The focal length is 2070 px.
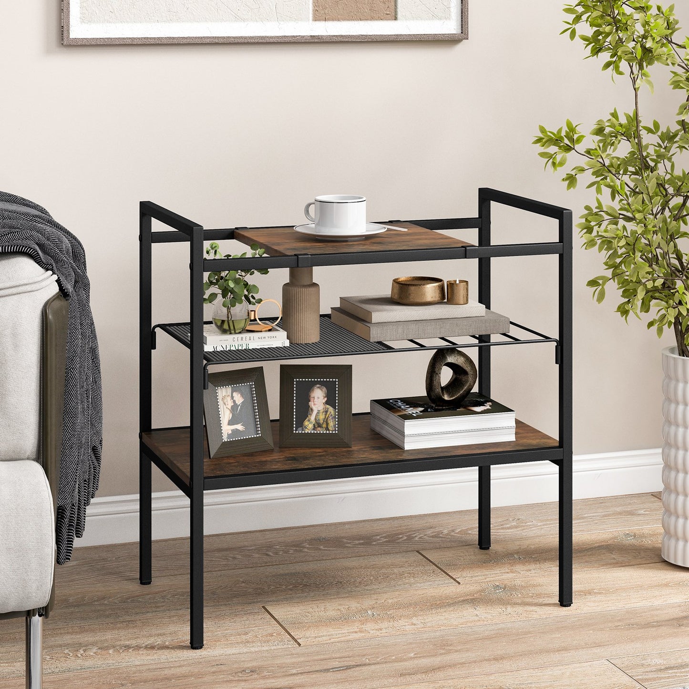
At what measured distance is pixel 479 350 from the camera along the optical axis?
4814mm

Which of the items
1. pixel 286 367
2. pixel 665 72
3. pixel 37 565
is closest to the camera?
pixel 37 565

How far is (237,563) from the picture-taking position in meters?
4.69

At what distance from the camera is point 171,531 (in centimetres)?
497

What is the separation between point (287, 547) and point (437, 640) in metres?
0.98

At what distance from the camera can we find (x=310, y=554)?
15.8ft

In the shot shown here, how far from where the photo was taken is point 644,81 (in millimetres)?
4916

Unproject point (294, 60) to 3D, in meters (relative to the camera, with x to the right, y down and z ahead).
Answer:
(-0.11, -0.66, 4.77)

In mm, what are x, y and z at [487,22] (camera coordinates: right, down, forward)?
(345, -777, 4992)

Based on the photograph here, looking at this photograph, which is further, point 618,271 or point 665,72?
point 665,72

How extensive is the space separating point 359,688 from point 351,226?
0.94m

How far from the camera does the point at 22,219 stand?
3.28 metres

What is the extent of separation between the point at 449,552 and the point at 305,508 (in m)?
0.49

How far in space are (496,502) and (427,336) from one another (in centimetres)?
145

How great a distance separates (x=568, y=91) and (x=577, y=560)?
122cm

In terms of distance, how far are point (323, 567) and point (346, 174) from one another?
95 centimetres

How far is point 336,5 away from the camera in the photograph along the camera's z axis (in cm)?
472

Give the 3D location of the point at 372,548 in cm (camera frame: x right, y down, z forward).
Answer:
(7, 48, 488)

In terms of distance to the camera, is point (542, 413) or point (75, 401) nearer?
point (75, 401)

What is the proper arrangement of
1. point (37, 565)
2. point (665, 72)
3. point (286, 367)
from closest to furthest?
point (37, 565)
point (286, 367)
point (665, 72)

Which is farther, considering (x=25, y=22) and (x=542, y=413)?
(x=542, y=413)

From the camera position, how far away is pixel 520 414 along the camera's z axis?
5384 mm

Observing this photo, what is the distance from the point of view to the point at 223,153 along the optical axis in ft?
15.6
